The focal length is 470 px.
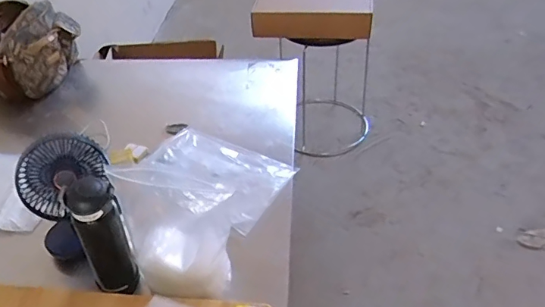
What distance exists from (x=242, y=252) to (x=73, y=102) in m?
0.778

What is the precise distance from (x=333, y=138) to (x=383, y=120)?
24.1cm

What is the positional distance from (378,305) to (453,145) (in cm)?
80.6

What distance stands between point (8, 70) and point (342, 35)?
96.2cm

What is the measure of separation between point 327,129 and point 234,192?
103.4 cm

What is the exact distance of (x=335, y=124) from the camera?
1.916 meters

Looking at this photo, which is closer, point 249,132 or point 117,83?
point 249,132

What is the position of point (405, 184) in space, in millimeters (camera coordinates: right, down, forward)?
(450, 106, 1622)

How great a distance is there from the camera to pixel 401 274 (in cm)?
134.9

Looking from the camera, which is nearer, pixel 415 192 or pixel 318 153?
pixel 415 192

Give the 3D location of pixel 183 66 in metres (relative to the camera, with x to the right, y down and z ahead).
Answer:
(-0.257, -0.250, 1.319)

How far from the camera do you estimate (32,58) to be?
1165 millimetres

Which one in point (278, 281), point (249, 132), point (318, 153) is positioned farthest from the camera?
point (318, 153)

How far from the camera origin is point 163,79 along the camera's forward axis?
129.0 cm

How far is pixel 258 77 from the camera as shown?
1.334 metres

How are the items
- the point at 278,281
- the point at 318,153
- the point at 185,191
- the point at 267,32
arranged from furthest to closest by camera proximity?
the point at 318,153
the point at 267,32
the point at 278,281
the point at 185,191

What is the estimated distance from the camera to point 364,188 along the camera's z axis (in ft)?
5.335

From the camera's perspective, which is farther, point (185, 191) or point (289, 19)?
point (289, 19)

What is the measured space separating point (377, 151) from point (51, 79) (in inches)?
44.63

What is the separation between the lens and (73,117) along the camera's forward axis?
130.8 centimetres

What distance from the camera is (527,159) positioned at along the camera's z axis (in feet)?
5.670

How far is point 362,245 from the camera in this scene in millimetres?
1427

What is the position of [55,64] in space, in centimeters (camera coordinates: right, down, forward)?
(-58.5, -24.1, 121.7)
